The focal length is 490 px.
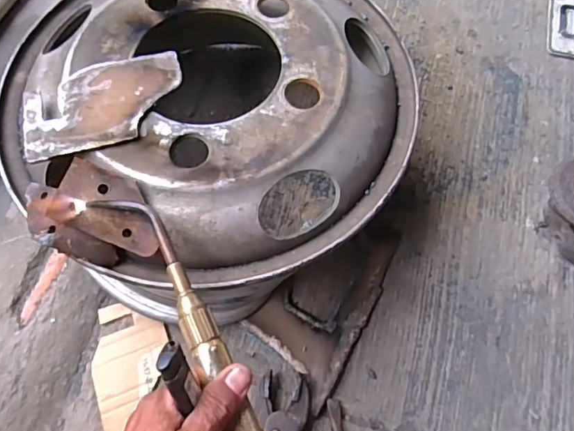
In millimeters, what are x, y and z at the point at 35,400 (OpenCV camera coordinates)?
(-281, 206, 564)

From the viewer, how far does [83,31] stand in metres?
0.503

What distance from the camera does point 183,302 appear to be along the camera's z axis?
1.247 feet

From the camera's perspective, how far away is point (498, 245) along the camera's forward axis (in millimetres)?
627

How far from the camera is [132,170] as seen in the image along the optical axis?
17.05 inches

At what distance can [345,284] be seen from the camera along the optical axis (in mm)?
610

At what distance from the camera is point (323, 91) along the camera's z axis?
18.42 inches

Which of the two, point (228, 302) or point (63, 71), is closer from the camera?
point (63, 71)

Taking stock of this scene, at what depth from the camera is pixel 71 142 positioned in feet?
1.432

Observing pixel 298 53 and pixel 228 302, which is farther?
pixel 228 302

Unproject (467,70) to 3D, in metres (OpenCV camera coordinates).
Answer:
(0.278, -0.223, 0.736)

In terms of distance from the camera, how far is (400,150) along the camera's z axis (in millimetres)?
485

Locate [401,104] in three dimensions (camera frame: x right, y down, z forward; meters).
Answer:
(0.123, -0.119, 0.515)

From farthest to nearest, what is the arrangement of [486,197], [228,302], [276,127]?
[486,197] > [228,302] > [276,127]

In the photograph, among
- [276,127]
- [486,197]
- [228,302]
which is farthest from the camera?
[486,197]

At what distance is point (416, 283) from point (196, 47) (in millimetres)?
490

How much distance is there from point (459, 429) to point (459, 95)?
0.452 meters

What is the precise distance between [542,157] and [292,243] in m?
0.432

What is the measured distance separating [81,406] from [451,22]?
75.9cm

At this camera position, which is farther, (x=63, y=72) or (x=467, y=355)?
(x=467, y=355)

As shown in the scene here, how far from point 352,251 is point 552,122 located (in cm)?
35.9

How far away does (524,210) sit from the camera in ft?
2.120

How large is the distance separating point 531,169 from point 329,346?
1.215 ft
